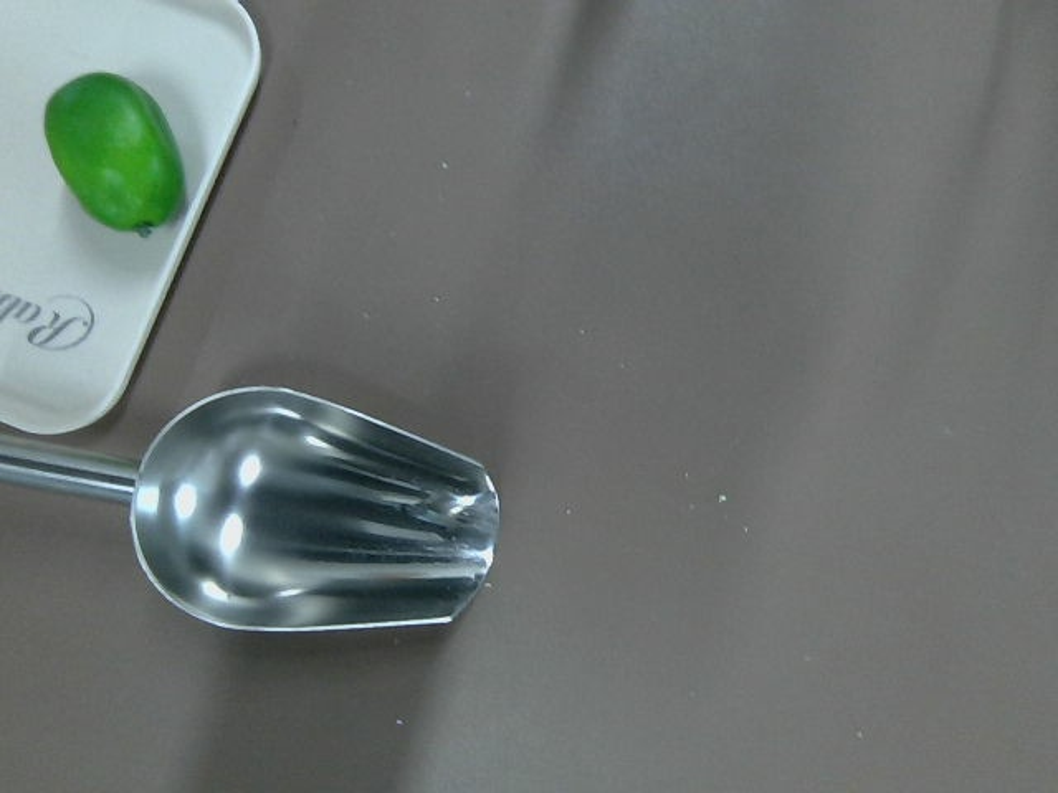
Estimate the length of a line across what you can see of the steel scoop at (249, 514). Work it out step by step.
True span: about 10.1 cm
Edges: (249, 389), (249, 628)
Span in the image = 628 - 389 = 239 px
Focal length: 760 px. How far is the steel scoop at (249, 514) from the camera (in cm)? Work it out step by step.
Depth = focal length * true span / span in the image = 760 * 10.1 / 239 = 32.1 cm
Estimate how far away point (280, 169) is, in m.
0.363
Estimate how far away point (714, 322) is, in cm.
35.9
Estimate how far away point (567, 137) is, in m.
0.365
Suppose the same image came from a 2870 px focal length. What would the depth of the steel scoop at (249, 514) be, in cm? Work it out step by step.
Depth = focal length * true span / span in the image = 2870 * 10.1 / 239 = 121.3 cm
